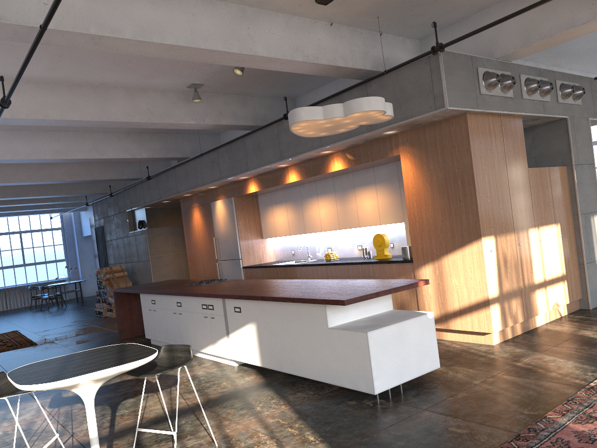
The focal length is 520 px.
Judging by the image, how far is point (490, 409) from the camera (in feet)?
13.6

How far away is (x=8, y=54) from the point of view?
5.76 metres

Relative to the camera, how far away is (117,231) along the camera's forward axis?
14.6m

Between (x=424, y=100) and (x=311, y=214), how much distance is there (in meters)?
3.92

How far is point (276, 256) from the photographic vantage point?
35.2 ft

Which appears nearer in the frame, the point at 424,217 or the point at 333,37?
the point at 333,37

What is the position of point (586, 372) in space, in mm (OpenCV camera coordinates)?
(2423, 1249, 4705)

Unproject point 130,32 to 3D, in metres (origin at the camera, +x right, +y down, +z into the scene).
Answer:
(-1.67, -1.78, 4.54)

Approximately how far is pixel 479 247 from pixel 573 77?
332 cm

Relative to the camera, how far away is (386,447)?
145 inches

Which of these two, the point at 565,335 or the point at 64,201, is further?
the point at 64,201

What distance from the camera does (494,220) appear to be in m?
6.10

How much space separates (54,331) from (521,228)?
10674 millimetres

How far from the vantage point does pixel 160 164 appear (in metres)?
13.6

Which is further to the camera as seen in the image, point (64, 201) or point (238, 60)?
point (64, 201)

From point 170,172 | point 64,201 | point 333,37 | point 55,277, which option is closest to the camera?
point 333,37

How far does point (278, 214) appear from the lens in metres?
10.1

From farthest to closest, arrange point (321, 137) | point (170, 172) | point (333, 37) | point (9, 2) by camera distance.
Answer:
point (170, 172), point (321, 137), point (333, 37), point (9, 2)

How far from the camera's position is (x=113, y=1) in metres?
4.47

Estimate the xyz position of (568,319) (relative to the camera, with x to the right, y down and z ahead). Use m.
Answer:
(3.28, 1.11, 6.84)

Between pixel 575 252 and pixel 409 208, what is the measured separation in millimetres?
2565

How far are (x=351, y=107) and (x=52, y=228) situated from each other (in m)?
19.9

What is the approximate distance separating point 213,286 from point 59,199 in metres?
11.2
